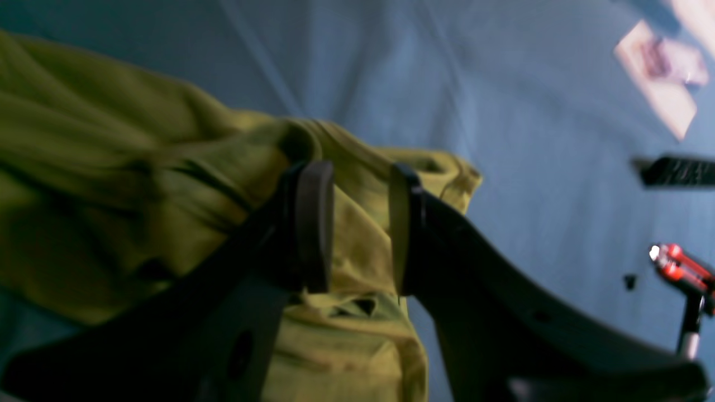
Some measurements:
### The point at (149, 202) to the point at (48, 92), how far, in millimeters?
about 94 mm

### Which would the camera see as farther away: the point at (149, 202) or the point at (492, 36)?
the point at (492, 36)

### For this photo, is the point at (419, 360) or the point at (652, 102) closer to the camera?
the point at (419, 360)

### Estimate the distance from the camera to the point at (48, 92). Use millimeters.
about 174 mm

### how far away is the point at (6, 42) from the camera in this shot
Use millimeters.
about 174 mm

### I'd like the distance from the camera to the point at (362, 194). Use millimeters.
about 181 mm

